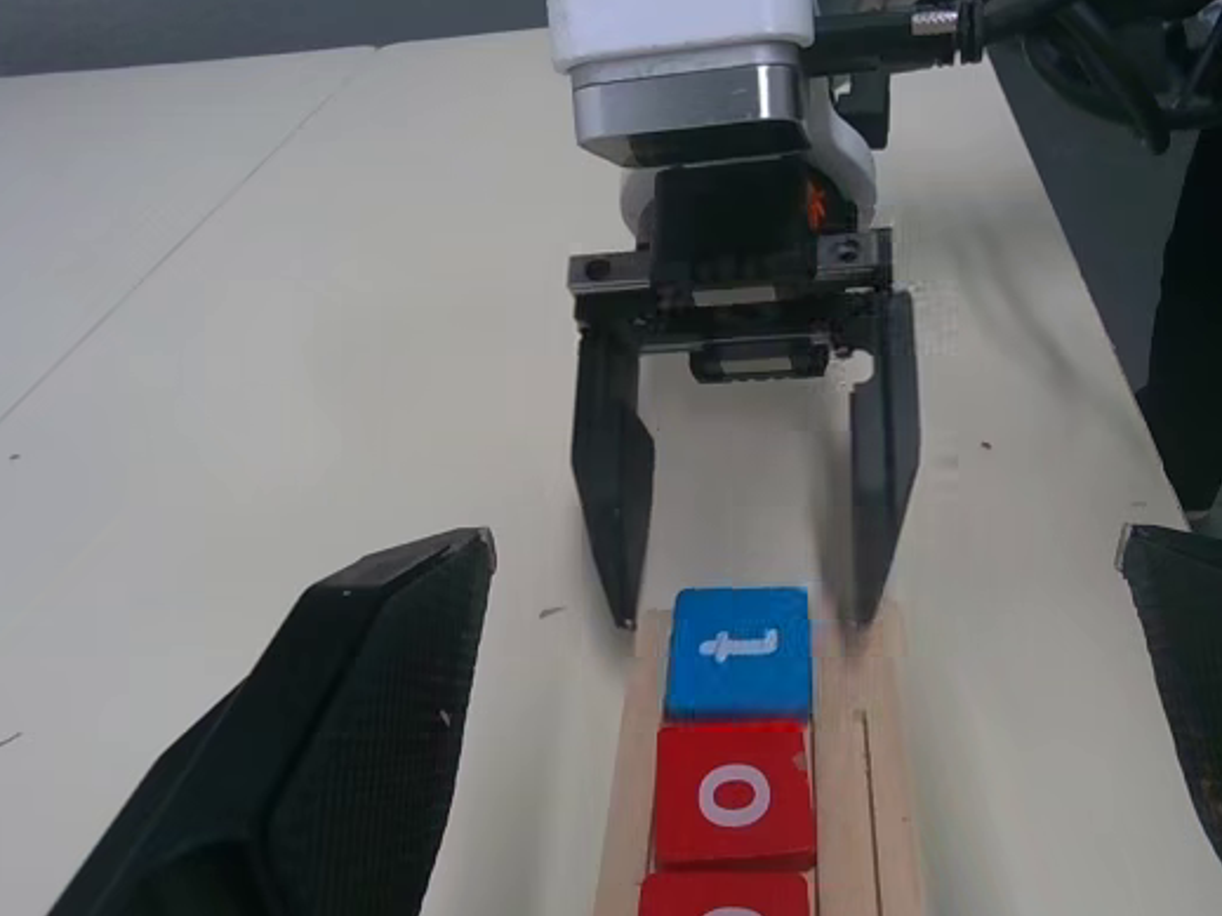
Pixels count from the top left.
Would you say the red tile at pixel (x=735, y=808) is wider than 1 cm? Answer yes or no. Yes
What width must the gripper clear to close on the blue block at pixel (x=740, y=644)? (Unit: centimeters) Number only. 3.0
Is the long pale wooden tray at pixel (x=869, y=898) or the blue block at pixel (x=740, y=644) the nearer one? long pale wooden tray
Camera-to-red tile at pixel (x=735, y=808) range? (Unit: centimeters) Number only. 17.7
